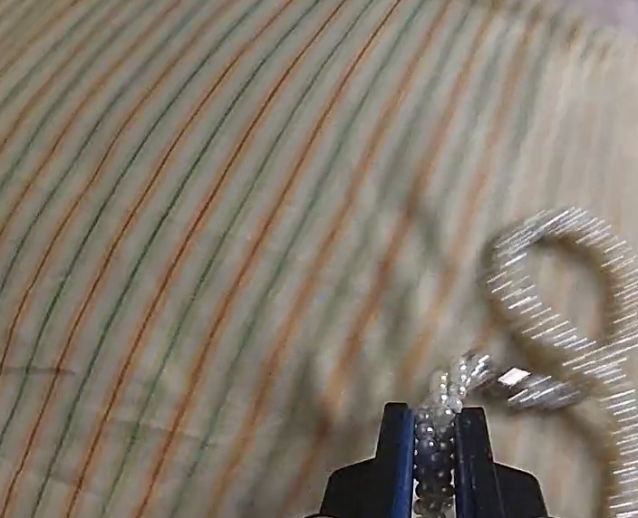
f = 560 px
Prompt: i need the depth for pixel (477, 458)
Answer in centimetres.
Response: The depth is 9.5 centimetres.

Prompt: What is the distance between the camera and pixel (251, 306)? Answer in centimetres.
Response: Approximately 16.0 centimetres.

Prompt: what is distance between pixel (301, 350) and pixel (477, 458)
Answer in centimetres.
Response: It's about 7.2 centimetres.

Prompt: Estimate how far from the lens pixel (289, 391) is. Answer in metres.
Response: I'd estimate 0.153 metres.

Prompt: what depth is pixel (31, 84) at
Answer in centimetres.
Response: Looks like 17.4 centimetres.

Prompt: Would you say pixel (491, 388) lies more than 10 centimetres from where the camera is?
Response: Yep.

